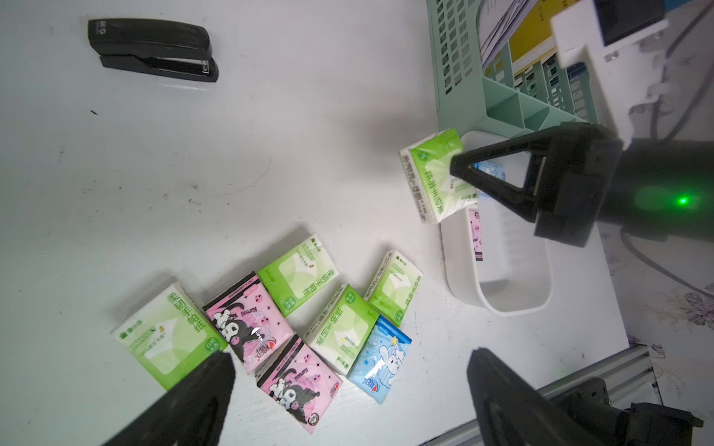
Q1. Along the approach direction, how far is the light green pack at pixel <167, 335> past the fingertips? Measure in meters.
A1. 0.086 m

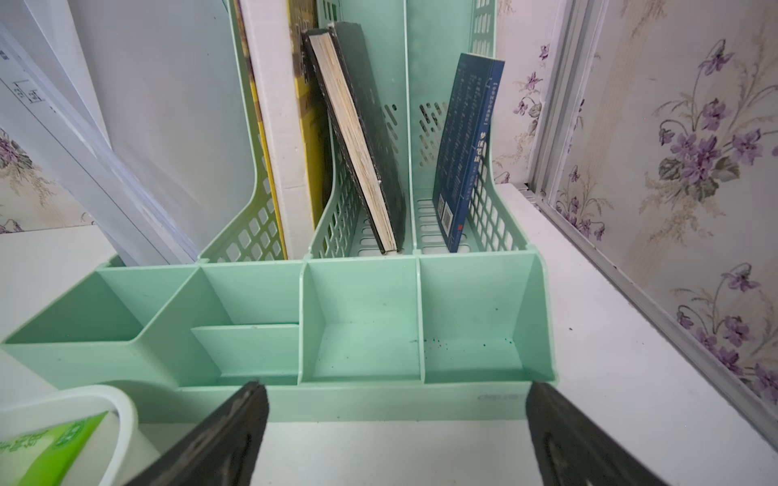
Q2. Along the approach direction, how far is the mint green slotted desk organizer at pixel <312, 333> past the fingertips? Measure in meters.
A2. 0.085 m

